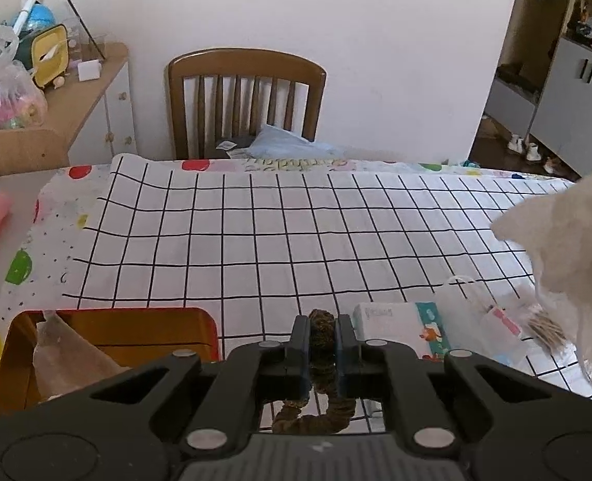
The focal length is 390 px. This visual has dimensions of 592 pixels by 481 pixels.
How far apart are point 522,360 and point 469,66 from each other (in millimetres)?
1234

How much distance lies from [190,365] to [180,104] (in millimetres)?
1136

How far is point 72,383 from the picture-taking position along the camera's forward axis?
24.7 cm

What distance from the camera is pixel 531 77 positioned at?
243.3 cm

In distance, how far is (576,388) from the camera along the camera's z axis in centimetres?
31.9

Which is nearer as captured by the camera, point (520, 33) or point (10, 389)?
point (10, 389)

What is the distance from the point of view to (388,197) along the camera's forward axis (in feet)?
1.822

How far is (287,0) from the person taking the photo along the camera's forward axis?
991 millimetres

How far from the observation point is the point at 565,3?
198.0 centimetres

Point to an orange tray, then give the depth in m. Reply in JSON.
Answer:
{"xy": [118, 328], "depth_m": 0.305}

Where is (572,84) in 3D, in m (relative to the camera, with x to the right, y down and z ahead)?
(1.817, -1.040, 1.933)

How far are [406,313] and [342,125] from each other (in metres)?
1.055

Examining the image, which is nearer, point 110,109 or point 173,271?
point 173,271

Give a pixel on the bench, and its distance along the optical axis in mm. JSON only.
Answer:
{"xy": [248, 239], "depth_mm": 462}

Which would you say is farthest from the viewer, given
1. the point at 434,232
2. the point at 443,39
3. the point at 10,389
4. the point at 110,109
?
the point at 443,39

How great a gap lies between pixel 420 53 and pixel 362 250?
1021 millimetres

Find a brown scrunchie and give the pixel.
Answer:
(323, 333)

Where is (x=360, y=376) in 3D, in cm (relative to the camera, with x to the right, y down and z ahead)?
(1.6, 3.5, 9.3)

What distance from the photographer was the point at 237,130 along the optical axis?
3.831 feet

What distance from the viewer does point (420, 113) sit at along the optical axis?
1328 millimetres
